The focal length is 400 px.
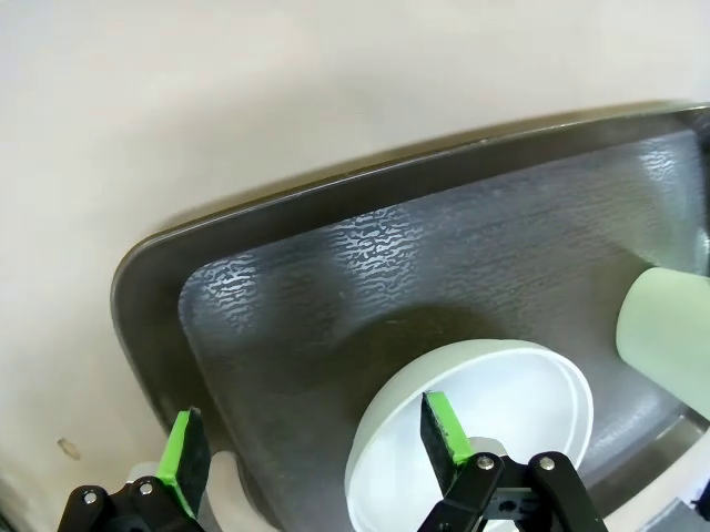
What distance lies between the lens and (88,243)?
0.15 meters

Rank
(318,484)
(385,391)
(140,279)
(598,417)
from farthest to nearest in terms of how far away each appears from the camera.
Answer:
(598,417), (318,484), (385,391), (140,279)

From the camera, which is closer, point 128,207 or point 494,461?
point 494,461

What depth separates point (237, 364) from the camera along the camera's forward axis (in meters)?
0.17

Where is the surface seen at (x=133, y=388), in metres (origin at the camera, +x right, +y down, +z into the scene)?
(-0.102, 0.055, 0.169)

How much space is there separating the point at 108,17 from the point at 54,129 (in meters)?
0.06

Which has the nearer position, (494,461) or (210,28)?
(494,461)

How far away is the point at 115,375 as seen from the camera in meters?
0.17

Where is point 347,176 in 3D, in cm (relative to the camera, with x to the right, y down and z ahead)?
(0.0, -3.4, 13.7)

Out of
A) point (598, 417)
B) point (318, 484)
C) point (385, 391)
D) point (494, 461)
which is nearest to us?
point (494, 461)

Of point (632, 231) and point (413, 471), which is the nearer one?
point (413, 471)

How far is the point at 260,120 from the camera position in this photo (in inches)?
6.07

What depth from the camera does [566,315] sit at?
0.645 ft

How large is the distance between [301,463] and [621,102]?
0.27 meters

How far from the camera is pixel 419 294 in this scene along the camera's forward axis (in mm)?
178

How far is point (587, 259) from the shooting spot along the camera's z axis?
19.2cm

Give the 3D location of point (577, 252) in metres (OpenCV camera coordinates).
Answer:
(0.122, -0.012, 0.190)

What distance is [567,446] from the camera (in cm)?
16.1

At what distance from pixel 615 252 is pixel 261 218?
192 millimetres

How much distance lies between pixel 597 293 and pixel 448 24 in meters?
0.16

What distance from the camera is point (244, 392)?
0.574ft

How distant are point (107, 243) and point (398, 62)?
149mm

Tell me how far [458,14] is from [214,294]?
0.17 metres
